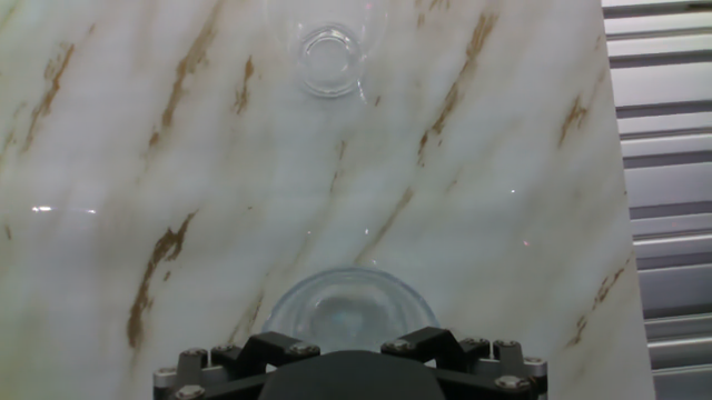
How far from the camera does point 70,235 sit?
37.7 centimetres

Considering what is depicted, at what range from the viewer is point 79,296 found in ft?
1.233

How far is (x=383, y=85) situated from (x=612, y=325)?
256 millimetres

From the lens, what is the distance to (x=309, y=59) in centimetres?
38.7

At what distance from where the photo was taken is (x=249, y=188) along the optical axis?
1.254 ft

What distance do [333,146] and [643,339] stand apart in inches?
11.11

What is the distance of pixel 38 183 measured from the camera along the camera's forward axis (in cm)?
37.7

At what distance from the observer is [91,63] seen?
15.06 inches

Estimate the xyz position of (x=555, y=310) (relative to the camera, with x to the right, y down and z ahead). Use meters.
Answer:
(0.151, 0.088, 0.388)

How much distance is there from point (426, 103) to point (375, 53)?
55mm

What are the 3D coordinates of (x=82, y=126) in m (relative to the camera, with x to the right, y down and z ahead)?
(-0.208, -0.052, 0.380)

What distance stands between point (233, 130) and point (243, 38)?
71mm

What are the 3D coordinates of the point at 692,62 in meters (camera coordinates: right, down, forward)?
(0.264, -0.105, 0.400)

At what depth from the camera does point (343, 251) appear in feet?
1.256

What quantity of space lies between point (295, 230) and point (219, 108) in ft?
0.360

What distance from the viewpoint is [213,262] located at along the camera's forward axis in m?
0.380

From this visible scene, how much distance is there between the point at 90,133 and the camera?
0.380m

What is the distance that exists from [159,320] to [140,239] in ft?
0.205
